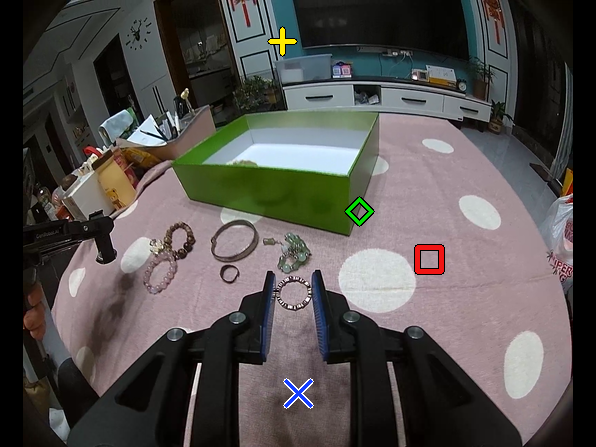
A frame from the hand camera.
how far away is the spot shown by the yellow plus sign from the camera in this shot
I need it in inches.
57.5 inches.

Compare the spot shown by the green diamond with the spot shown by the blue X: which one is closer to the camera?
The spot shown by the blue X.

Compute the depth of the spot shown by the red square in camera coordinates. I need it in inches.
6.9 inches.

